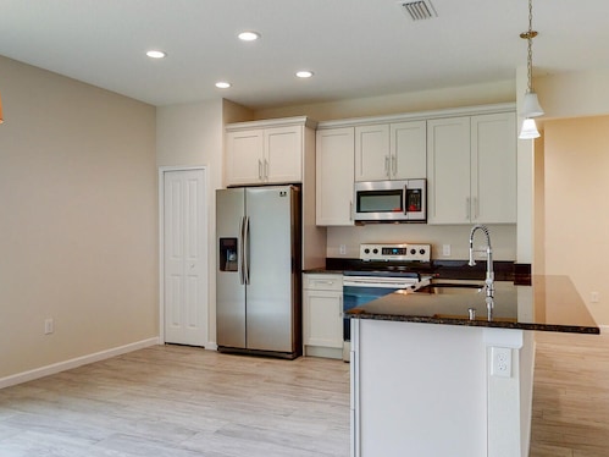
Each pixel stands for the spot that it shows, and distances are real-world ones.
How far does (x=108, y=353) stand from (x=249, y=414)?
232cm

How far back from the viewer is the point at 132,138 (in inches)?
217

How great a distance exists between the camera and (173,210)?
18.9 feet

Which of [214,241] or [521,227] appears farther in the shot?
[214,241]

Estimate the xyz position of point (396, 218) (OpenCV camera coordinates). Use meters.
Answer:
(0.92, -0.10, 5.03)

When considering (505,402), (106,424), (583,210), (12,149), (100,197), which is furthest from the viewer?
(583,210)

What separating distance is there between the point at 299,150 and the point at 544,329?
3.66 meters

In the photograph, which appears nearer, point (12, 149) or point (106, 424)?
point (106, 424)

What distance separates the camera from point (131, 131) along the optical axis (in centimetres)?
549

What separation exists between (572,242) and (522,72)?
2.84m

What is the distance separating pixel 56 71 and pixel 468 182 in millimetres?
3973

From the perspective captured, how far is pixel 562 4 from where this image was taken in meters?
3.19

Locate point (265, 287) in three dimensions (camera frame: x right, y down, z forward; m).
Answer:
(-0.40, 0.61, 5.10)

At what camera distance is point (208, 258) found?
551 centimetres

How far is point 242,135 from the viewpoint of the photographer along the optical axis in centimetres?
548

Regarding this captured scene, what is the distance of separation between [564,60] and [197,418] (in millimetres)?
4073

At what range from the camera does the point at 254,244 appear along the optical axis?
5165 mm

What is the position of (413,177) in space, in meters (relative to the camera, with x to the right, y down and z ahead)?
(1.09, -0.51, 5.01)

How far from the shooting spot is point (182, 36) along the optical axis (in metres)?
3.74

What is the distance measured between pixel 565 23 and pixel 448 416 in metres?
2.86

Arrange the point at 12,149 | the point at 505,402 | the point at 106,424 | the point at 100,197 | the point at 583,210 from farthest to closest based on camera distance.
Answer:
the point at 583,210, the point at 100,197, the point at 12,149, the point at 106,424, the point at 505,402

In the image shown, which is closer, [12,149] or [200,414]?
[200,414]

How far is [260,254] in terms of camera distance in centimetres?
514
